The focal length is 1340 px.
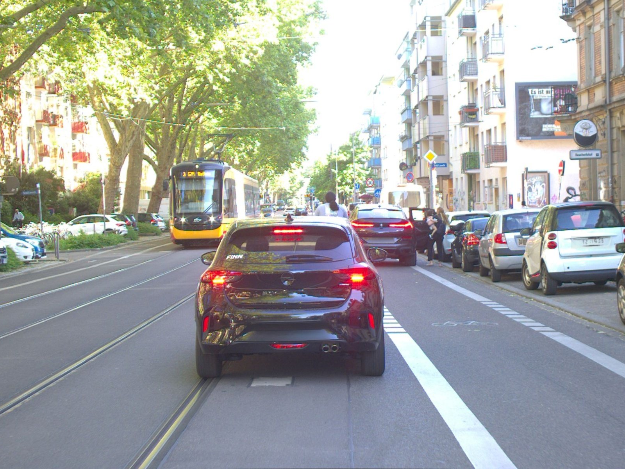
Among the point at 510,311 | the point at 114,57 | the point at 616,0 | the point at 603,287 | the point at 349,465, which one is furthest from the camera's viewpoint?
the point at 114,57

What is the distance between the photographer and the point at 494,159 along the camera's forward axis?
250 feet

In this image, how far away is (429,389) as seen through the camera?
11.3 metres

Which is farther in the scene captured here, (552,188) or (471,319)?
(552,188)

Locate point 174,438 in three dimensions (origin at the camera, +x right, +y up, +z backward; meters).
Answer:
(-0.95, -1.39, -9.22)

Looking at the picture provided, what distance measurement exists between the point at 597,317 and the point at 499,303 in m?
3.42

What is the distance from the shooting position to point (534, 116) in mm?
64634

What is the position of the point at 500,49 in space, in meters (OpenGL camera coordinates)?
(9.41, 9.24, -66.98)

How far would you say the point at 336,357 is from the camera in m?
11.3

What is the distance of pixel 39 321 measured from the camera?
1925cm

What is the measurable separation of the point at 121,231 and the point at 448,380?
54.6m

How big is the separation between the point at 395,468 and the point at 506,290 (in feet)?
57.4

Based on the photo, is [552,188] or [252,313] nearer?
[252,313]

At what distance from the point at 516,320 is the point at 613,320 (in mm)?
1435

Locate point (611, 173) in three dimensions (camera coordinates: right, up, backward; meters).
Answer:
(10.11, 2.05, -45.10)

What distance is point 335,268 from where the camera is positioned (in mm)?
11294

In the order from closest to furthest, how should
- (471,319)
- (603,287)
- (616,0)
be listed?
(471,319)
(603,287)
(616,0)

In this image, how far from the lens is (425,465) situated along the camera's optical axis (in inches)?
319

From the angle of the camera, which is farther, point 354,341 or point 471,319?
point 471,319

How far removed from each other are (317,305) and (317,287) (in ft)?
0.49

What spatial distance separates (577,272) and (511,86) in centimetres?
4785

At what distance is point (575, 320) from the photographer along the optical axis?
1810cm

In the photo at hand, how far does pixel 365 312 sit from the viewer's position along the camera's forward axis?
11281 mm
